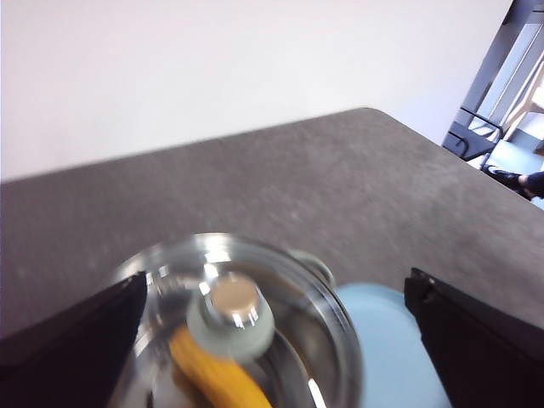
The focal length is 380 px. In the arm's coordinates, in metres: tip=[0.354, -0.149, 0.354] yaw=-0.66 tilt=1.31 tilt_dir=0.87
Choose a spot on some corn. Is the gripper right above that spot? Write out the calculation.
Corn: at (212, 374)
Where the gripper would land: below the image
Gap right in the image: about -0.025 m
Gap up in the image: about 0.111 m
Image right, in the arm's axes = (cos(yaw), sin(yaw)) = (cos(-0.66), sin(-0.66)) = (0.790, -0.613)
Image up, in the arm's axes = (-sin(yaw), cos(yaw)) = (0.613, 0.790)
Move = gap right * image right + gap up * image up = -0.025 * (0.790, -0.613) + 0.111 * (0.613, 0.790) = (0.048, 0.103) m
Goal = tip + move = (0.354, -0.149) + (0.048, 0.103) = (0.402, -0.046) m
Distance to move = sqrt(0.048^2 + 0.103^2) = 0.114 m
Lined up (within 0.02 m)? 0.114 >= 0.02, so no
